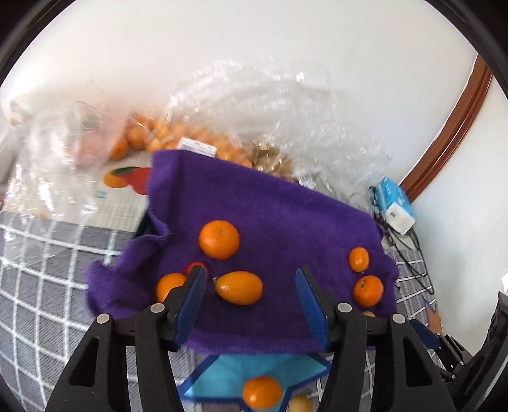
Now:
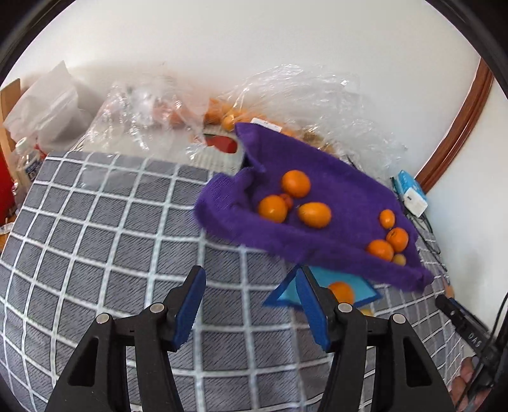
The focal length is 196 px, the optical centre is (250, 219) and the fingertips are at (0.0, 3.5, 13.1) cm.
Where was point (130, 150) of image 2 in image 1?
[40, 209]
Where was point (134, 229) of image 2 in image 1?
[48, 310]
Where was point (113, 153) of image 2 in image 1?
[26, 215]
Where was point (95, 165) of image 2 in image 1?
[15, 232]
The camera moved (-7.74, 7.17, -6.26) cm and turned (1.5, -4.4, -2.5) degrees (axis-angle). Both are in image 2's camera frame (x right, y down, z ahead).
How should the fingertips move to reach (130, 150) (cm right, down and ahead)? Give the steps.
Match in image 1: (40, 209)
Lens distortion: too large to triangulate
Depth by eye ≈ 20.4 cm
Right of the camera ≈ -15.4 cm
Down from the camera ≈ -8.8 cm
From the fingertips = (right, down, depth) − fingertips = (-15.4, -8.8, 20.4) − (0.0, 3.5, 13.1) = (-15.4, -12.3, 7.3) cm
Would closing now pinch that exact spot? no
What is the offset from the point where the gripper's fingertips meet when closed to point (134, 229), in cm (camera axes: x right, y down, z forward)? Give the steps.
Match in image 1: (48, 310)
Lens distortion: too large to triangulate
Depth by eye ≈ 16.4 cm
Right of the camera ≈ -11.2 cm
Down from the camera ≈ 0.9 cm
From the fingertips = (right, down, depth) − fingertips = (-11.2, 0.9, 16.4) − (0.0, 3.5, 13.1) = (-11.2, -2.6, 3.3) cm
Would closing now pinch that exact spot? no
